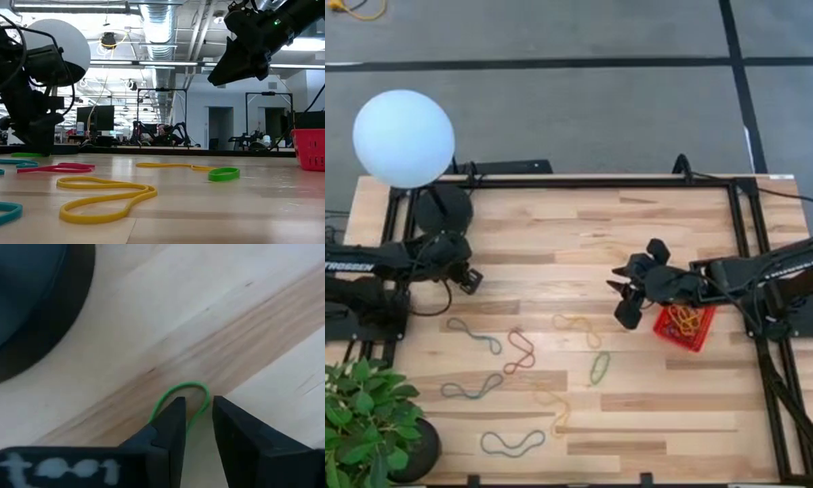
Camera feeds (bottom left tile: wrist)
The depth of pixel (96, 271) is 128 mm.
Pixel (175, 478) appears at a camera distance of 62 mm.
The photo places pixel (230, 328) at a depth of 112 mm.
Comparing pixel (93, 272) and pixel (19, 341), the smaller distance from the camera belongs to pixel (19, 341).
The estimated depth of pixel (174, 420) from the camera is 78 mm.
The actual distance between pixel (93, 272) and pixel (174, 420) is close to 98 mm.
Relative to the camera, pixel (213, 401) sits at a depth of 107 mm.
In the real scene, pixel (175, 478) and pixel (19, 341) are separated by 91 mm, point to point.
